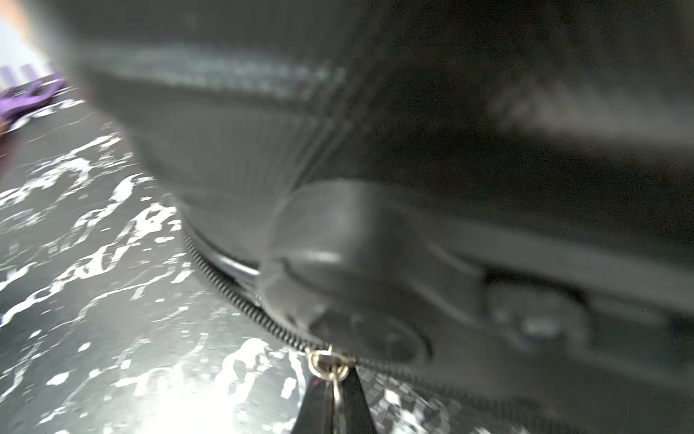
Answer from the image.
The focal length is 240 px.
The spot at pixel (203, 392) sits 15.8 centimeters from the camera.
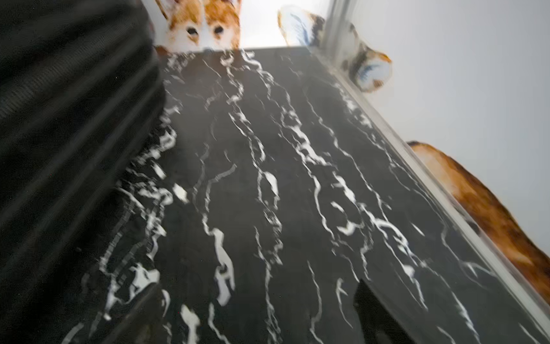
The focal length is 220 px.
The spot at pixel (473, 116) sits 24.8 centimeters from the camera.
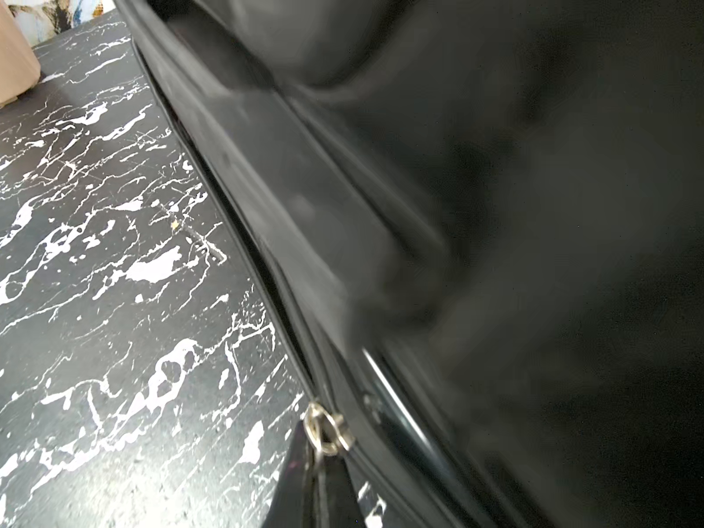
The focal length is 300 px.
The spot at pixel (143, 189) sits 25.4 centimeters from the camera.
